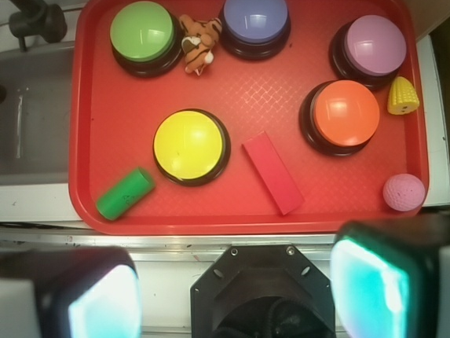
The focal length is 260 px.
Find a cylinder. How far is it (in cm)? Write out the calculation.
Location: (124, 193)
Edges: (101, 214), (148, 174)
Span in pixels = √((148 − 101)² + (214 − 174)²) = 62 px
True span ≈ 6.6 cm
Distance = focal length × true span ÷ span in pixels = 260 × 6.6 ÷ 62 = 27.7 cm
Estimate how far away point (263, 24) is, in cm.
28.6
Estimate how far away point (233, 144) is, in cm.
30.6
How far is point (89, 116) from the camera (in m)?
0.306
